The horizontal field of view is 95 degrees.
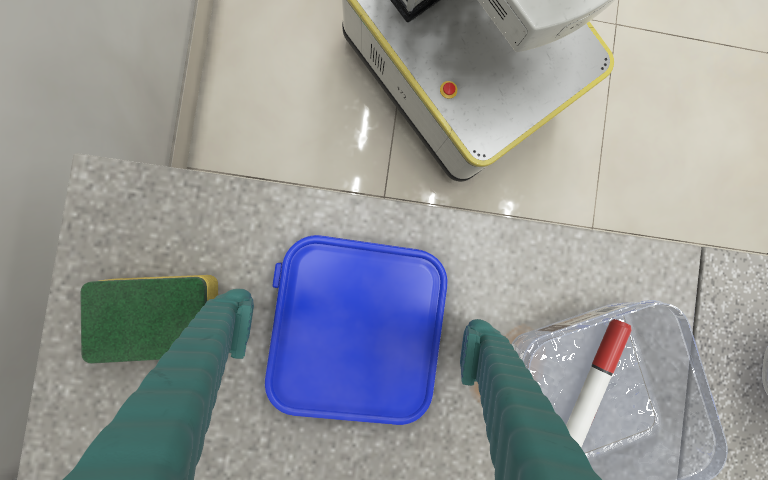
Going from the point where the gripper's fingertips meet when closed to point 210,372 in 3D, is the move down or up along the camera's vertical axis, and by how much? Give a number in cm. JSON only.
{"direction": "up", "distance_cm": 2.5}

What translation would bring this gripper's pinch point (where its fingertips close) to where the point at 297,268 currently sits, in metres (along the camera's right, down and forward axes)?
(-0.054, -0.053, 0.012)

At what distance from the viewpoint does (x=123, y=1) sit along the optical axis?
31.56 inches

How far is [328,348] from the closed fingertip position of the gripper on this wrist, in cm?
3.4

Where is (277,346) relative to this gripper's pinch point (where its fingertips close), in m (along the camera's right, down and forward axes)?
(-0.070, 0.014, 0.009)

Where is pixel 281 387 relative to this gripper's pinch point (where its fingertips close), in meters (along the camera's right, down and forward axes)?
(-0.067, 0.049, 0.008)

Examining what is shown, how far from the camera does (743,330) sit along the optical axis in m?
0.35

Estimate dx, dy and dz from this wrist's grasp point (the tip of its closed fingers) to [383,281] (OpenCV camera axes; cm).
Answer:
(2.1, -4.1, 1.9)

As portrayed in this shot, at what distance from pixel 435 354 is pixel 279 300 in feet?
0.48

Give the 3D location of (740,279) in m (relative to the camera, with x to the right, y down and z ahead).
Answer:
(0.356, 0.039, 0.351)

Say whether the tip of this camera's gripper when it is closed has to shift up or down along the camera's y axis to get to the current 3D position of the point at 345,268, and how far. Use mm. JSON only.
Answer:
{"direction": "up", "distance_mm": 52}

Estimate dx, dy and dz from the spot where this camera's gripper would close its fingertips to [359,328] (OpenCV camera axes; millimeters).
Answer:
(-1, 0, 16)

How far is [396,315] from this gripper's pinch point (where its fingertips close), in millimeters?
39

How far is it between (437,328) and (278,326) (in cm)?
13.9

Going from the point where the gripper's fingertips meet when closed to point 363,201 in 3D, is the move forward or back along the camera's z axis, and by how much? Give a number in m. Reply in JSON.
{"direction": "forward", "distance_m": 0.035}

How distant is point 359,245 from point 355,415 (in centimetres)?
14.8

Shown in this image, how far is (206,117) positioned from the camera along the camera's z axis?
116.9 cm

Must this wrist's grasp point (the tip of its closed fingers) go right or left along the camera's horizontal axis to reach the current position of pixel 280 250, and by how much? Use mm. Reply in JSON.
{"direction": "left", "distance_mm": 73}

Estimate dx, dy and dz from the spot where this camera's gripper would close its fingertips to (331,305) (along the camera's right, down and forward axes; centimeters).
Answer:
(-2.5, -2.0, 1.4)

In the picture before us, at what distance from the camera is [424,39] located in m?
0.94
